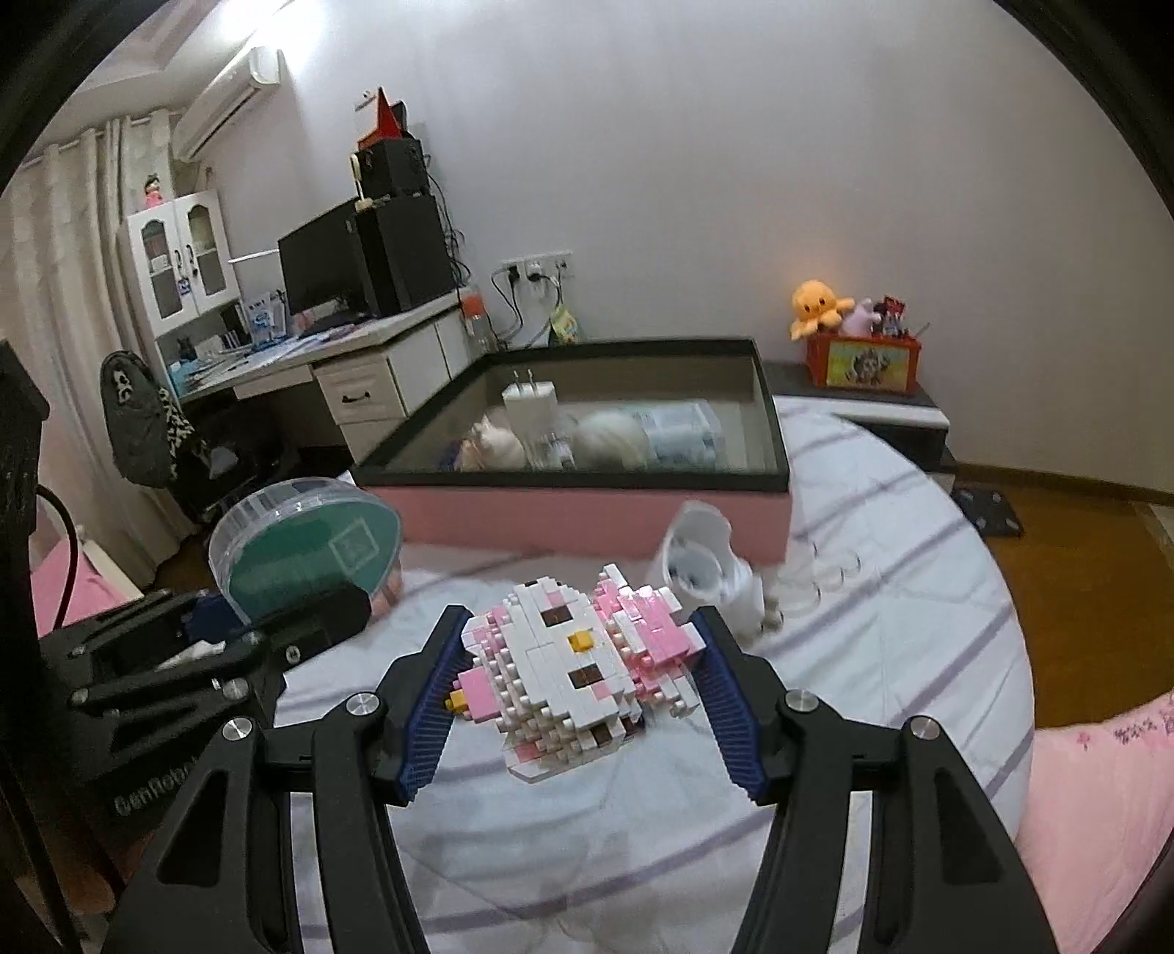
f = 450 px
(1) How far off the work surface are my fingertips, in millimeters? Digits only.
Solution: 72
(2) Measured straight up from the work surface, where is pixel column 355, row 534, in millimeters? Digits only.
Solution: 103
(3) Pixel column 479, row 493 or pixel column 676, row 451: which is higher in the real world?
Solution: pixel column 479, row 493
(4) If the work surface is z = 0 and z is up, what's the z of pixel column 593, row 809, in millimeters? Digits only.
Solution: 0
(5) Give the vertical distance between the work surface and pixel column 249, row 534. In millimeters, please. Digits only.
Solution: 121
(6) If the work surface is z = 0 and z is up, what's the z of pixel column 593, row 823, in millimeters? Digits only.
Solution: 0
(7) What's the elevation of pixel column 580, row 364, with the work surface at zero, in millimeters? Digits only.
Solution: 39
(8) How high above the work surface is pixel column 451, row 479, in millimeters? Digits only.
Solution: 52
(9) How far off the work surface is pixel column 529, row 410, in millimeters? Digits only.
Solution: 44
